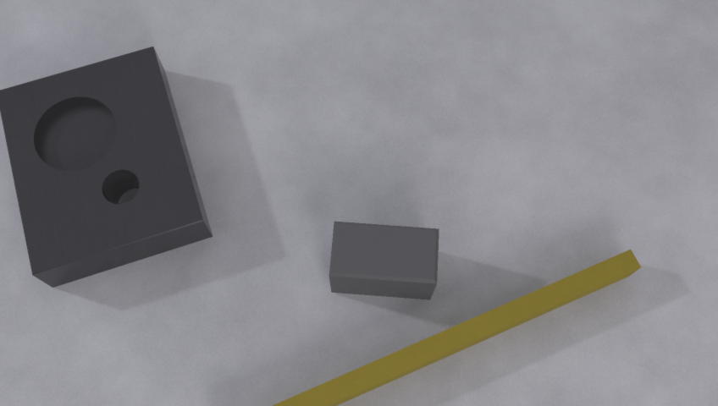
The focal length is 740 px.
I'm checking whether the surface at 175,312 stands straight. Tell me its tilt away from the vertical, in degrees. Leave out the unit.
90
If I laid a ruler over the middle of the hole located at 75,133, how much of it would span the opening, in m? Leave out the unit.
0.038
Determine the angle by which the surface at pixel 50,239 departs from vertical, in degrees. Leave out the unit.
90
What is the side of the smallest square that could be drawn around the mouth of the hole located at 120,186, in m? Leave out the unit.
0.017
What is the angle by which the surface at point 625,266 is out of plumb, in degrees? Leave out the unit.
90
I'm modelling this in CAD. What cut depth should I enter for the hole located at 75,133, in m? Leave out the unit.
0.006
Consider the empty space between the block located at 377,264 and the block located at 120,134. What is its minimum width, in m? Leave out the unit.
0.058
